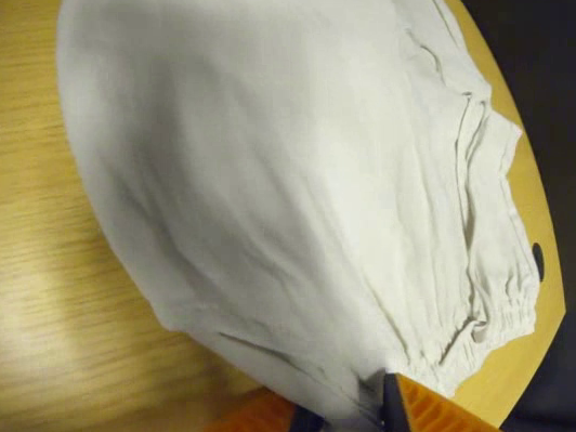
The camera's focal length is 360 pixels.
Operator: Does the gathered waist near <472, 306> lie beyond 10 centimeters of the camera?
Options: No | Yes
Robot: Yes
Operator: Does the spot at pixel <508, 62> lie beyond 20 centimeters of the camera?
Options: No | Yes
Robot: Yes
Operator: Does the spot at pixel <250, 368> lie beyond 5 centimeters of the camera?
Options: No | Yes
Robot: Yes
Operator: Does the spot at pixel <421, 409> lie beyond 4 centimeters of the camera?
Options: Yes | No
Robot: Yes
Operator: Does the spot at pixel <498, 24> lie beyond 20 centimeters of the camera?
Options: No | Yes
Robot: Yes
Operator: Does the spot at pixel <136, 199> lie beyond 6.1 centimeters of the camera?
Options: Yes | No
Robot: Yes
